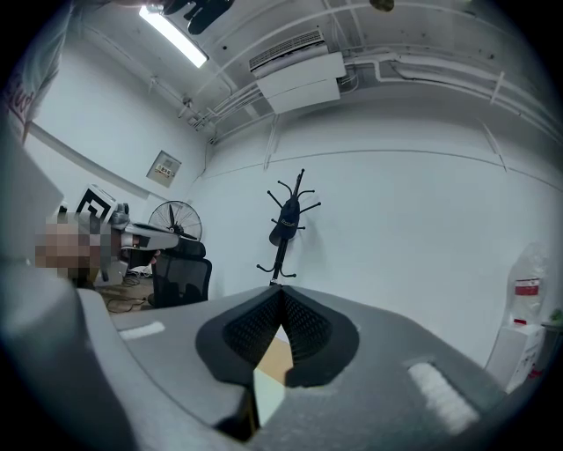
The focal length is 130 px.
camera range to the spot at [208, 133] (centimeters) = 225.6
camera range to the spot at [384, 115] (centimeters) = 96.3
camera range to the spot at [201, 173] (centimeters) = 235.6
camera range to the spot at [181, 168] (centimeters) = 203.5
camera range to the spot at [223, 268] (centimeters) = 125.3
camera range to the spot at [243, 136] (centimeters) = 210.4
